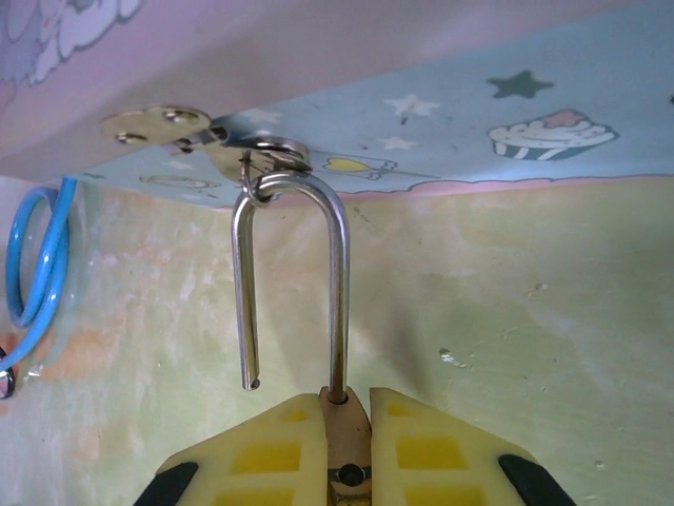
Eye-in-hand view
depth of the latch @ [258, 153]
[cm] Just the number.
7.0
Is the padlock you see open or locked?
The padlock is open.
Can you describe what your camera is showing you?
Yellow gripper fingers are around the body of a padlock whose shackle hangs from a metal latch on a pastel surface printed with cupcakes and stars, with a coiled blue tube off to the left.
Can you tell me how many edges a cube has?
Twelve edges
Depth to the spot @ [474, 116], please. [cm] Just the number.
5.4
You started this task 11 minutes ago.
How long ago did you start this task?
I started it 11 minutes ago.
Say the depth of the padlock @ [345, 434]. [cm] Just the number.
8.4
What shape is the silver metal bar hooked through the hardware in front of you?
It is shaped like a long, narrow U.
